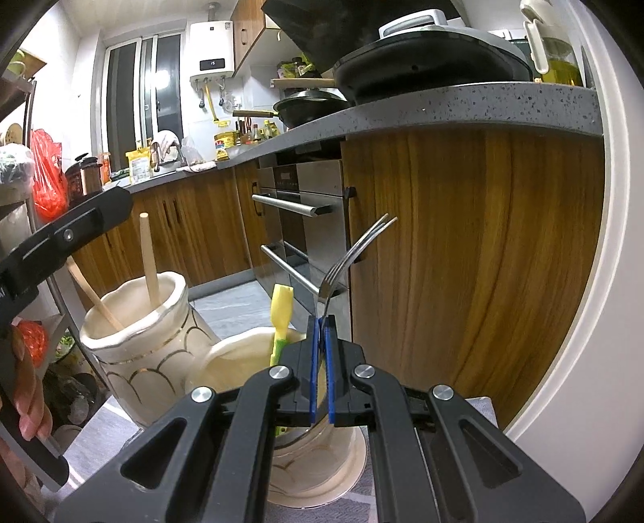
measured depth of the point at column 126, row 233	108.1cm.
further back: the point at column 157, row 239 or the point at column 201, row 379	The point at column 157, row 239.
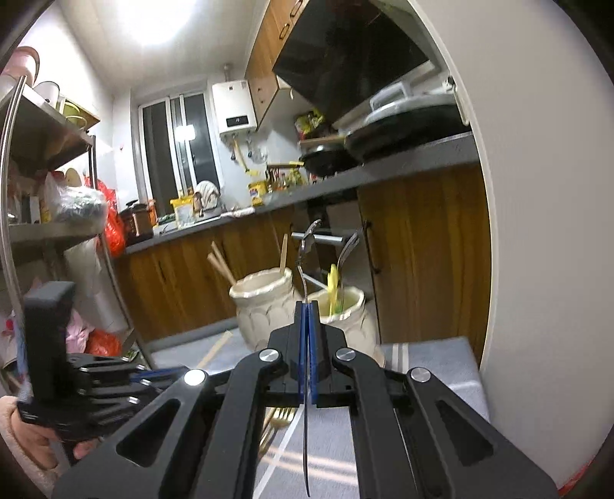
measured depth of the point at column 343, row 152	113.4cm.
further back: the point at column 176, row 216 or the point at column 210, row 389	The point at column 176, row 216.
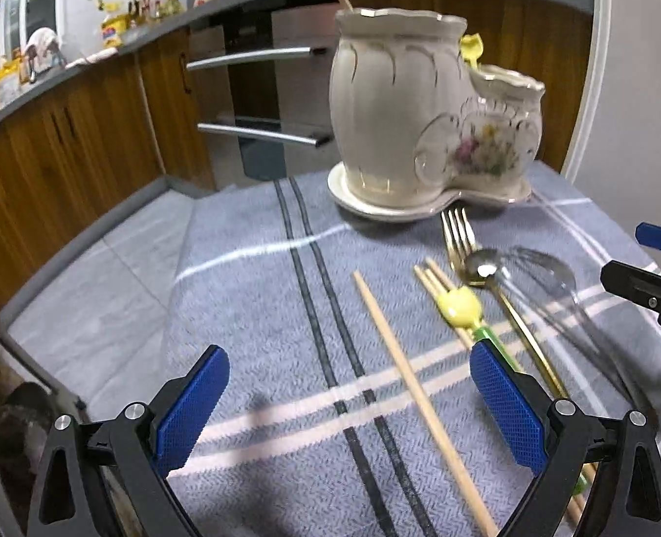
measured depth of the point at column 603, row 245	19.7cm.
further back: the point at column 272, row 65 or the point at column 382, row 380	The point at column 272, row 65.
